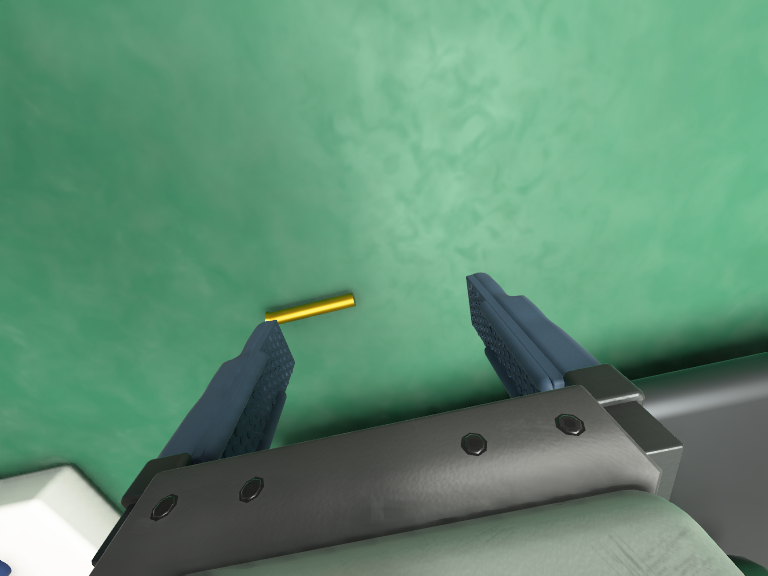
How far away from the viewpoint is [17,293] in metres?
0.322

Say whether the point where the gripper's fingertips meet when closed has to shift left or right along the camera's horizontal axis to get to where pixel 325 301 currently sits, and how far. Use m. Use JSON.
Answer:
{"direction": "left", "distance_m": 0.061}

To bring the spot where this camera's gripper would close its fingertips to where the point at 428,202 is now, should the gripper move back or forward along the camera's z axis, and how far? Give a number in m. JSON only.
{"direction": "forward", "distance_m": 0.155}

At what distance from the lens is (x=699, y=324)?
0.390 meters

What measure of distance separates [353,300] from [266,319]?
9.9cm

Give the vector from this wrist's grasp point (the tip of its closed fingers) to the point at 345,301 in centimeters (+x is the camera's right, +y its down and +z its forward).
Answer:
(-3.9, -0.2, 17.8)

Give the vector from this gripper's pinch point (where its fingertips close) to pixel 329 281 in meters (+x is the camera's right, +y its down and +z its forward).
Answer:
(-0.057, -0.024, 0.184)

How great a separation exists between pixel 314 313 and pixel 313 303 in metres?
0.011

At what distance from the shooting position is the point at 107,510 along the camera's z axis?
0.451 m

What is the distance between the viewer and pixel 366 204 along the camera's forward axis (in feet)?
1.002

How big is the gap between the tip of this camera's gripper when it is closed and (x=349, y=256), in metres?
0.184

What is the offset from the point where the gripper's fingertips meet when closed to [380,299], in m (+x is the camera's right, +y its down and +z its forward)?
(0.000, -0.003, 0.197)

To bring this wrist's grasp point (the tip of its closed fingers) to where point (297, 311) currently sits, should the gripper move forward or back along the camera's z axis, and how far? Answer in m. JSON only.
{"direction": "forward", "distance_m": 0.180}

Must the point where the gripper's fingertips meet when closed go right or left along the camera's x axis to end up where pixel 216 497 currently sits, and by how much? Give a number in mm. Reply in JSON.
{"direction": "left", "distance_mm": 28}

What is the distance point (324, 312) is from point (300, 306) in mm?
28

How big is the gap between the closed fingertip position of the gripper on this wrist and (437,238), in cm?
19.5

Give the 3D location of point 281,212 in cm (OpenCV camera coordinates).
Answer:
(-10.4, -7.7, 30.4)

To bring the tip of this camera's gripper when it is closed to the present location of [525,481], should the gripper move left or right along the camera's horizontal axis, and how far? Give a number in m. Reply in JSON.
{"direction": "right", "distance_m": 0.027}

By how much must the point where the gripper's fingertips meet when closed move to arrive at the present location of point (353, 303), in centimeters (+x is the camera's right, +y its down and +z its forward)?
(-3.0, 0.0, 17.9)

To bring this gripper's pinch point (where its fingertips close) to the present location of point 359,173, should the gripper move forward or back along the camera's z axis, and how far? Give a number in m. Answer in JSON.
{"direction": "forward", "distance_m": 0.140}
